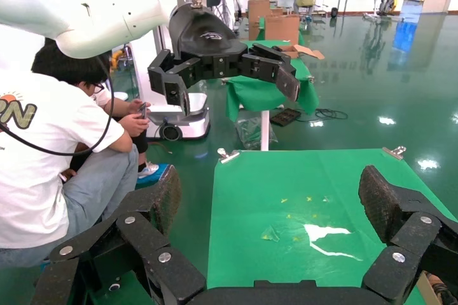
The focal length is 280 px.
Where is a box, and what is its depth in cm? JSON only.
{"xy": [281, 25], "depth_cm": 244.1}
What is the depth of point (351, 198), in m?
0.725
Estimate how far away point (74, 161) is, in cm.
109.3
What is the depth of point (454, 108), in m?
2.624
